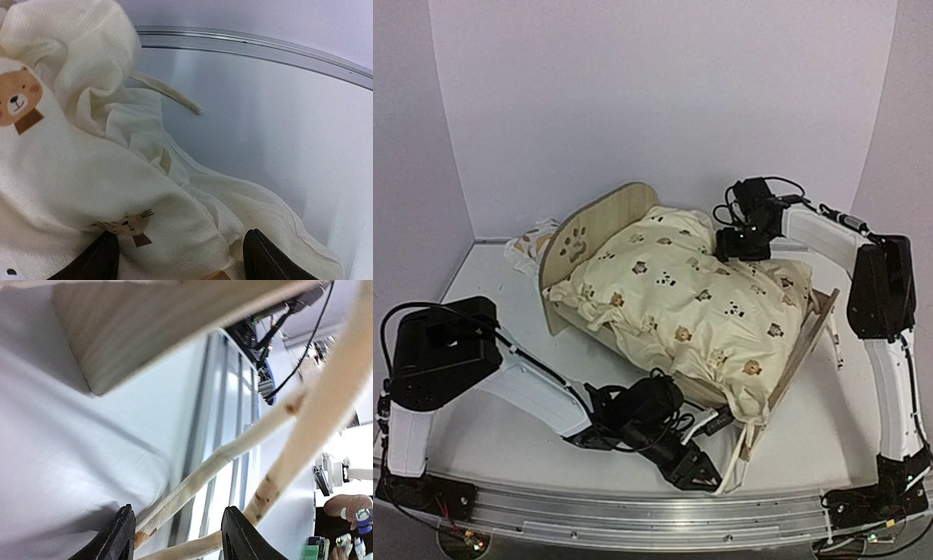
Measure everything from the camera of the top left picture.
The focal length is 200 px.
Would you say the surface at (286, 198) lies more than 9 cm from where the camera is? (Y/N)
Y.
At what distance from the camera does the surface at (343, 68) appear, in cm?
About 22.1 cm.
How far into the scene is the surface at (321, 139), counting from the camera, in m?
About 0.200 m.
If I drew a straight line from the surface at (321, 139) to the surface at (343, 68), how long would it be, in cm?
About 13.4 cm.
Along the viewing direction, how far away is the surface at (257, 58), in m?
About 0.227 m.
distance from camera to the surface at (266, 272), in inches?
About 2.7 in.
